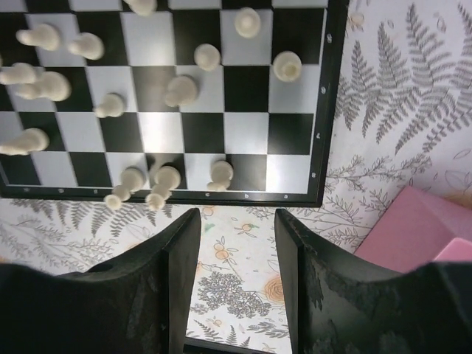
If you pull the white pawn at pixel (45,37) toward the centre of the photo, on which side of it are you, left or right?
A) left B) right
B
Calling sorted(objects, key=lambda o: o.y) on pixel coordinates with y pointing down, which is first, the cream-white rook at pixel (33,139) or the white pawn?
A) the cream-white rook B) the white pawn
B
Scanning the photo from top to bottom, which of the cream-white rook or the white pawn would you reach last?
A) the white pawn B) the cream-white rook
B
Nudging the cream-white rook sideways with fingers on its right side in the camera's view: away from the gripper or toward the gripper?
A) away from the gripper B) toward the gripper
A
